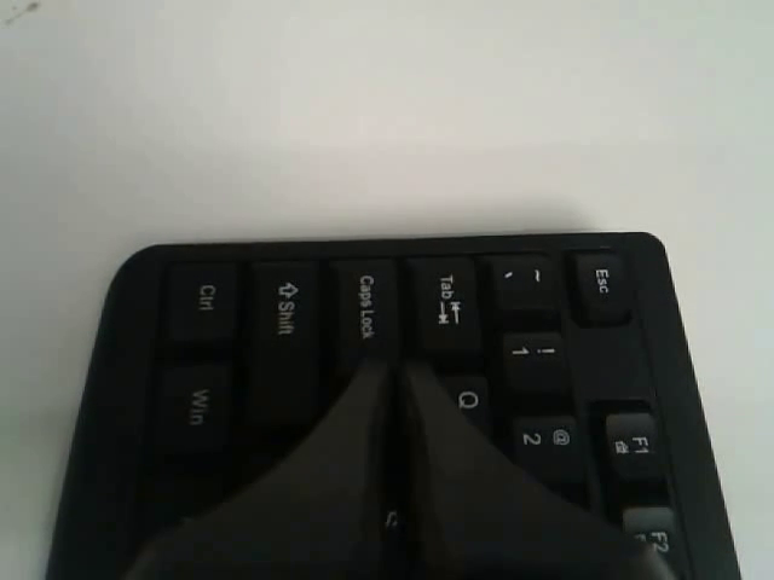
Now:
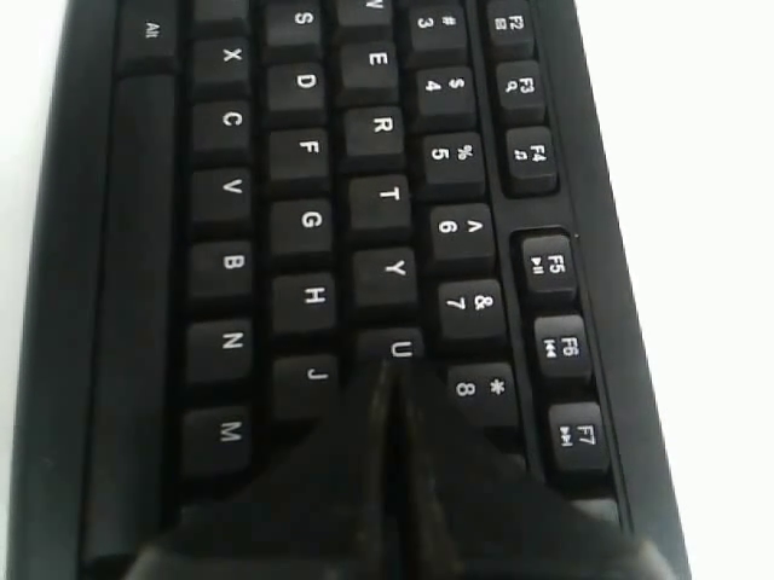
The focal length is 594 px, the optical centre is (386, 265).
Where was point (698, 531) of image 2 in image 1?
out of view
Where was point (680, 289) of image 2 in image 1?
out of view
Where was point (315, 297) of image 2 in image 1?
out of view
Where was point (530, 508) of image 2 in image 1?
on the gripper
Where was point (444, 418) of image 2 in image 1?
on the gripper
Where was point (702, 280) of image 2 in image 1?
out of view
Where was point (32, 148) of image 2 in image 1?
out of view
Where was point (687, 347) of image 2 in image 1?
out of view
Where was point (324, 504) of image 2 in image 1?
on the gripper
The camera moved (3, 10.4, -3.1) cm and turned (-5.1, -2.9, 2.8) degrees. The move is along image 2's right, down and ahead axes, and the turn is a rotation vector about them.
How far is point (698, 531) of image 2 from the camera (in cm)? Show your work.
Same point in image 1: out of view, so can't triangulate
Depth by eye ~ 14.0 cm
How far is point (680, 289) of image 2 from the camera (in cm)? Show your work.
Same point in image 1: out of view, so can't triangulate
Depth by eye ~ 15.7 cm
